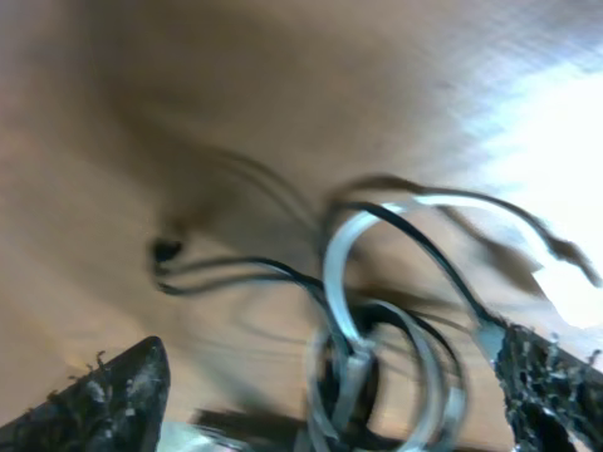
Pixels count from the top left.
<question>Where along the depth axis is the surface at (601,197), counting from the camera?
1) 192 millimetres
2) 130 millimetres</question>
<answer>2</answer>
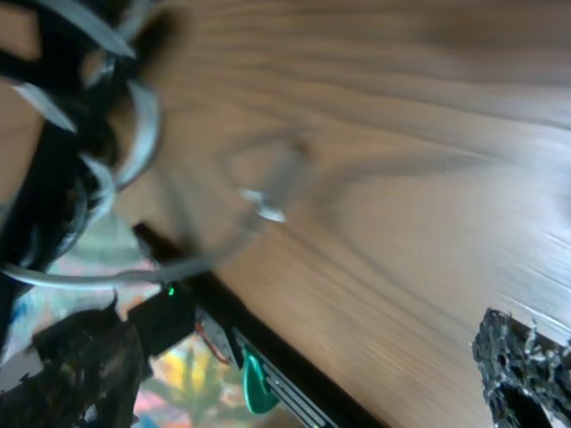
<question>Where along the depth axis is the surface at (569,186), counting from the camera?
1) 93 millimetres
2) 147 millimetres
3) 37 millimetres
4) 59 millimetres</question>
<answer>1</answer>
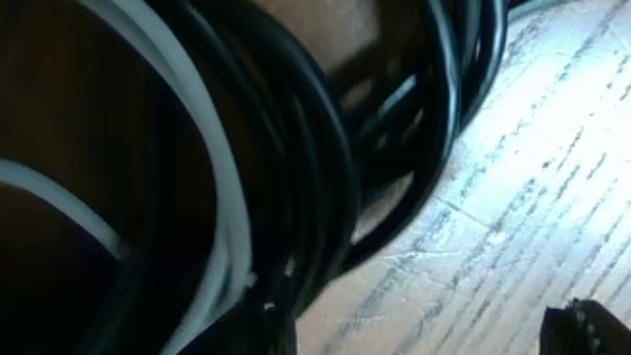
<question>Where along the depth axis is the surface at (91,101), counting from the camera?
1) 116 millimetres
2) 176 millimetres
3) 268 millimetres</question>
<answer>1</answer>
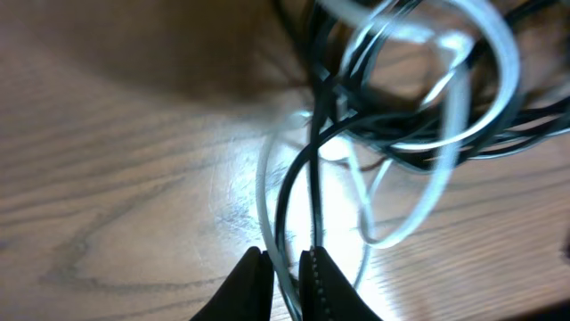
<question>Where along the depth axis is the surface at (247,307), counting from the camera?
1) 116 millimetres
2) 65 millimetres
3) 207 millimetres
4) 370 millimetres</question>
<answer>2</answer>
